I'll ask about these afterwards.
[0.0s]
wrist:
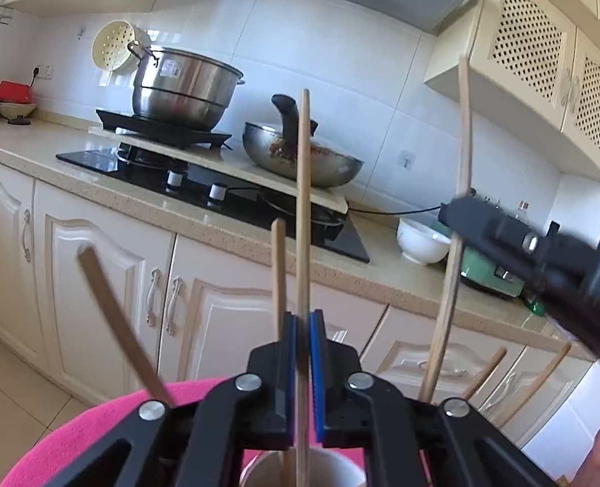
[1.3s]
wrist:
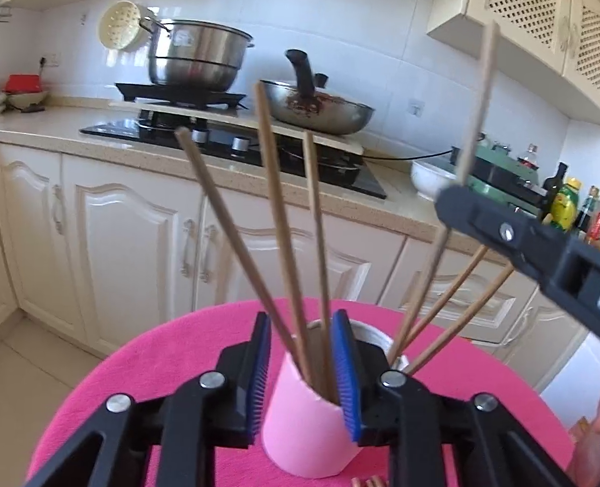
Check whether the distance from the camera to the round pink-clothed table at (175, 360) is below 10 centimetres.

Nope.

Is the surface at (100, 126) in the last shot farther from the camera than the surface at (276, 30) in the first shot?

Nope.

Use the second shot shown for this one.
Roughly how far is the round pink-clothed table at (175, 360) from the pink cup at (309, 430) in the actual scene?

Approximately 15.8 centimetres.

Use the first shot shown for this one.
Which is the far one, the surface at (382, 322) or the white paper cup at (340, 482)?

The surface at (382, 322).

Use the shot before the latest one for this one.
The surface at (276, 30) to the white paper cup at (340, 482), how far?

Approximately 115.6 centimetres.

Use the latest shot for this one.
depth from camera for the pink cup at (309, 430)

Approximately 15.9 centimetres.

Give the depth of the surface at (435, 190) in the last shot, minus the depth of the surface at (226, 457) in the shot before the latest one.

65.8 centimetres.

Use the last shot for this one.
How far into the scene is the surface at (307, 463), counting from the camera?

Approximately 17.6 centimetres.

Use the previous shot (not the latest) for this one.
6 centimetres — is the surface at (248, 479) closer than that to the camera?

Nope.

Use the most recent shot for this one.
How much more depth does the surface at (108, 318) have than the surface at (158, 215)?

Approximately 16.6 centimetres.

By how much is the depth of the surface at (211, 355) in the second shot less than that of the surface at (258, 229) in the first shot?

28.8 centimetres.

